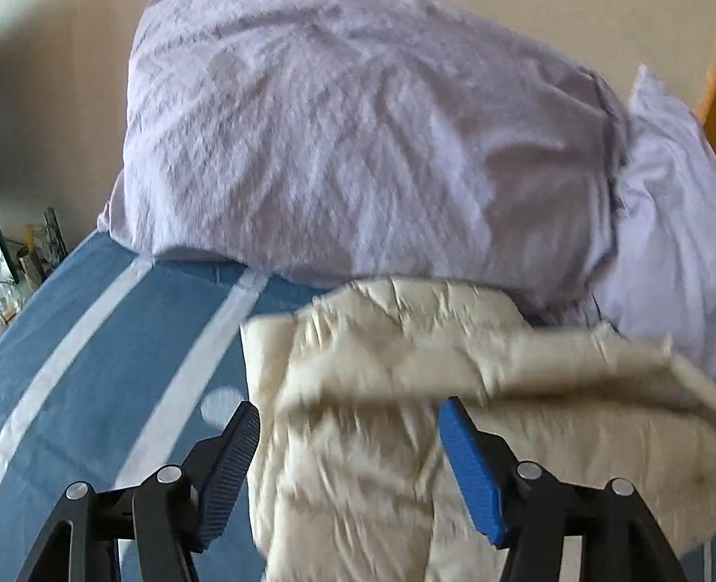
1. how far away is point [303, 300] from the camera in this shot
33.3 centimetres
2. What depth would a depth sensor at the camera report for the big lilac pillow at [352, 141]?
27.0 centimetres
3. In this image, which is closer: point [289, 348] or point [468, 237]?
point [289, 348]
